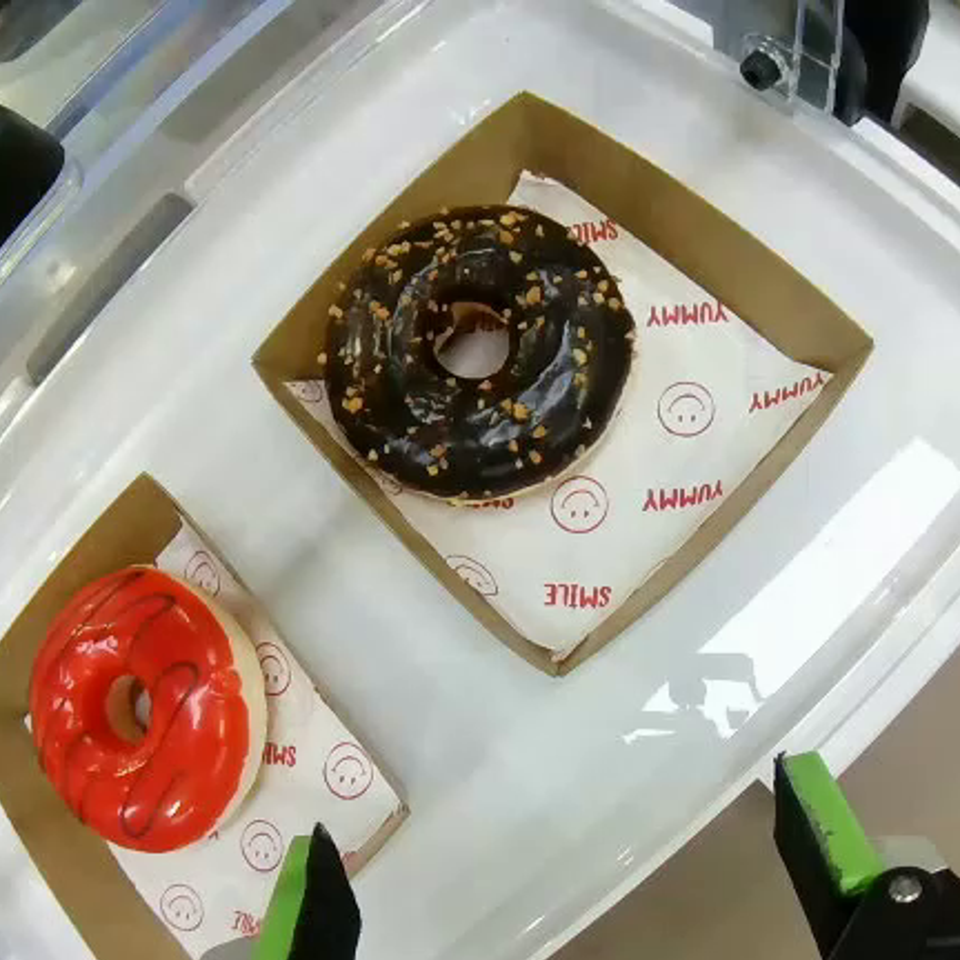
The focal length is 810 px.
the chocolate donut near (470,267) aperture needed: 4 inches
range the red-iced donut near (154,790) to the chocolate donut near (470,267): 7 inches
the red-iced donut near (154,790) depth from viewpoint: 9 inches
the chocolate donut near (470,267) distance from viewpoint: 9 inches
